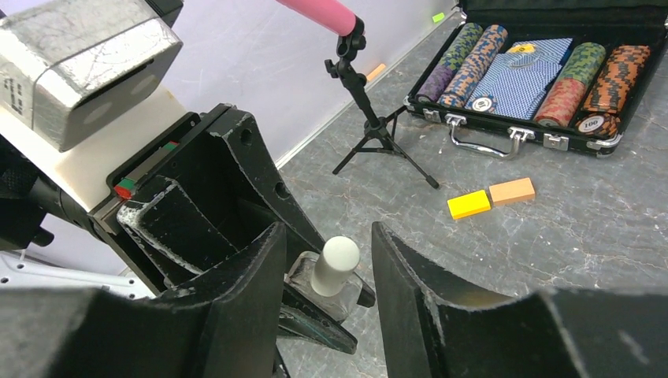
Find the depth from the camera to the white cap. 13.3 cm.
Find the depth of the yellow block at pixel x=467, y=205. 45.6 cm.
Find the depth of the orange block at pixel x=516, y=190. 43.6 cm.
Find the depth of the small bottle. 14.5 cm.
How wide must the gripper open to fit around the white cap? 1.4 cm.
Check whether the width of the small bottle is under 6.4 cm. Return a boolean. True
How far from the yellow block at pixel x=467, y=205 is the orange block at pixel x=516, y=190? 6.2 cm.
